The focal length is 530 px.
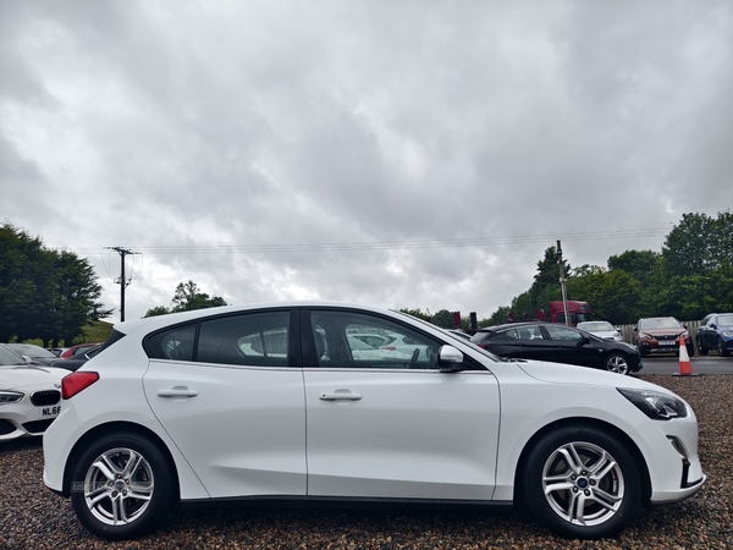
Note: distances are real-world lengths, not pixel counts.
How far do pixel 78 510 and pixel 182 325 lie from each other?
4.22 ft

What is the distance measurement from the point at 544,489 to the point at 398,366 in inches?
43.5

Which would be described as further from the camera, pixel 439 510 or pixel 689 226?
pixel 689 226

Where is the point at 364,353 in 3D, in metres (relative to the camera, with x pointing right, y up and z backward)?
(-0.01, -0.51, -3.43)

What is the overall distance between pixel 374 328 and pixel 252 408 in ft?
3.04

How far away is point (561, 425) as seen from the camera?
319 cm

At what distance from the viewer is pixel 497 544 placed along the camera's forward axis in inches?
120

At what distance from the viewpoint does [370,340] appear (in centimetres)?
348

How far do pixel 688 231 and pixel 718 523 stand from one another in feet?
210

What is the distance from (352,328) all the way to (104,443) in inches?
67.4

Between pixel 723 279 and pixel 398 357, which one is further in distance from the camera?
pixel 723 279

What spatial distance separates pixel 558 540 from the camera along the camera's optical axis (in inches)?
121

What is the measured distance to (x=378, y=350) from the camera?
3.44 m

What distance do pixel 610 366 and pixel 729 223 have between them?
5628 centimetres

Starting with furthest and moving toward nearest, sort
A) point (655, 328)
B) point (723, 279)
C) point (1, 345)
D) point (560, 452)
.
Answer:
point (723, 279), point (655, 328), point (1, 345), point (560, 452)

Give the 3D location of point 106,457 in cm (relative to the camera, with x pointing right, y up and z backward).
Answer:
(-163, -115, -333)

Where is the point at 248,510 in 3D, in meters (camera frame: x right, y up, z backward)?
(-0.84, -1.68, -3.80)

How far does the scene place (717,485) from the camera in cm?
396

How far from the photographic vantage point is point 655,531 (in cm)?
319

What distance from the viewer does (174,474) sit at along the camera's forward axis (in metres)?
3.30

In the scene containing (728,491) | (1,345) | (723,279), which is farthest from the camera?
(723,279)

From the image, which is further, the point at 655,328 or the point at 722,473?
the point at 655,328

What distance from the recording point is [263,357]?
3.45 m
